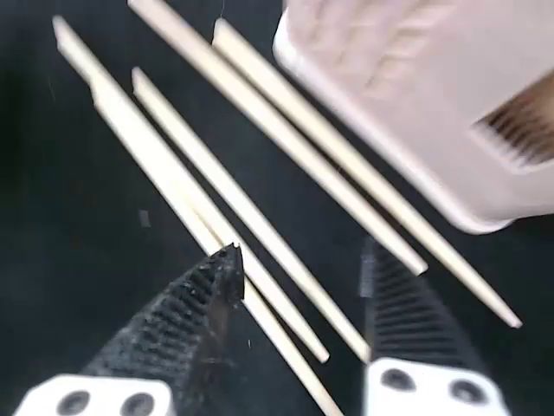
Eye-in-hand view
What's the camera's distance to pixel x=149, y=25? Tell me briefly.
In camera coordinates, pixel x=149, y=25 has a depth of 0.183 m.
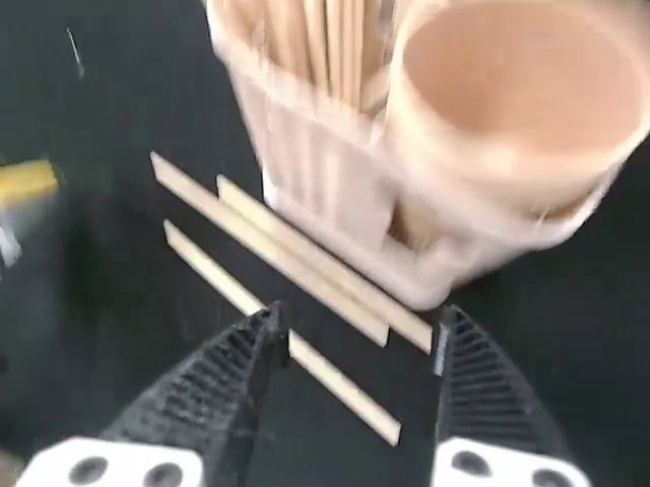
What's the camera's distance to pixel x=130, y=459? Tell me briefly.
In camera coordinates, pixel x=130, y=459 has a depth of 0.074 m.
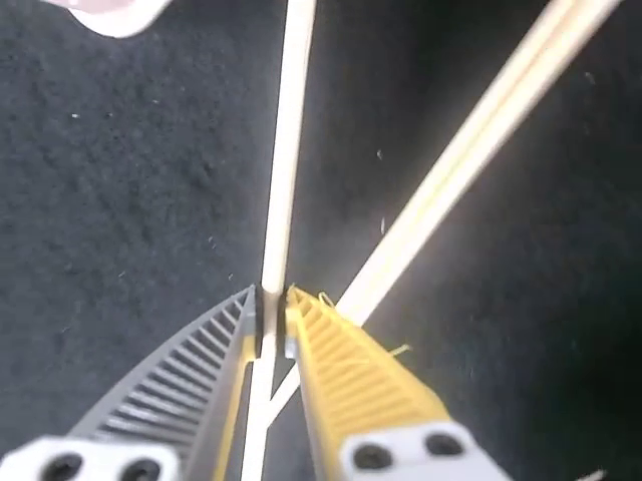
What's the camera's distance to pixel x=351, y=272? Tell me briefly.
In camera coordinates, pixel x=351, y=272 has a depth of 0.161 m.
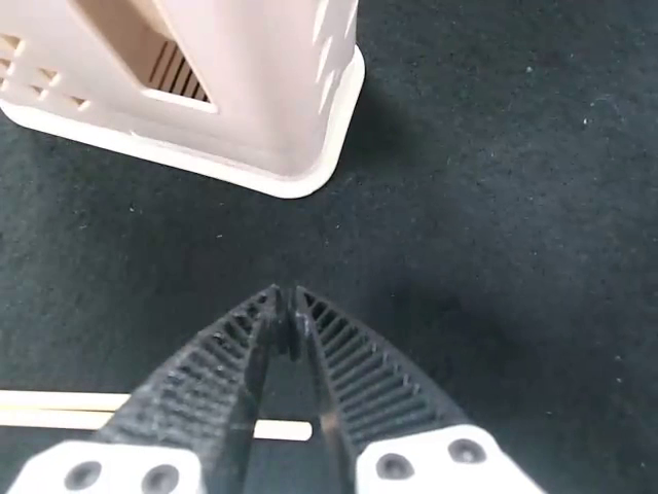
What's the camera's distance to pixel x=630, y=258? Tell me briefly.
In camera coordinates, pixel x=630, y=258 has a depth of 0.160 m.
